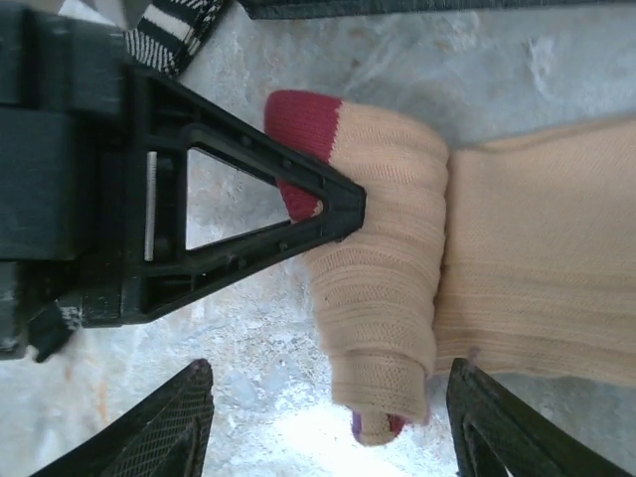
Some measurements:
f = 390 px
* **depth order the point at (x=577, y=233) vs the point at (x=390, y=22) - farther:** point at (x=390, y=22)
* **measured distance the point at (x=390, y=22) to the point at (x=450, y=172) (centimetres):** 8.3
* **the point at (x=450, y=172) depth (centimetres):** 15.1
* **dist the point at (x=15, y=78) to the point at (x=540, y=286) (centimetres):** 14.9
